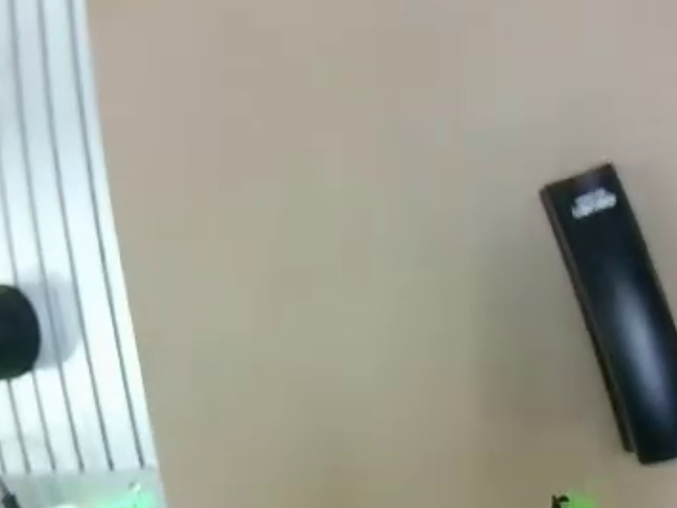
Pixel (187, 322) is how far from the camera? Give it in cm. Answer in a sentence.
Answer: From the lens, pixel (187, 322) is about 32.8 centimetres away.
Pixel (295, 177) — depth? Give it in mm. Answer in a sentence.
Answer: Pixel (295, 177) has a depth from the camera of 312 millimetres.
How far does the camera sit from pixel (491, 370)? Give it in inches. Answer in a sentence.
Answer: The camera sees pixel (491, 370) at a depth of 11.5 inches.
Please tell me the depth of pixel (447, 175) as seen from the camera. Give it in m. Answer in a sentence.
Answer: The distance between the lens and pixel (447, 175) is 0.294 metres.
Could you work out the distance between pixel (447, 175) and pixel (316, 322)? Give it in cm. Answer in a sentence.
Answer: The segment joining pixel (447, 175) and pixel (316, 322) has a length of 8.8 centimetres.
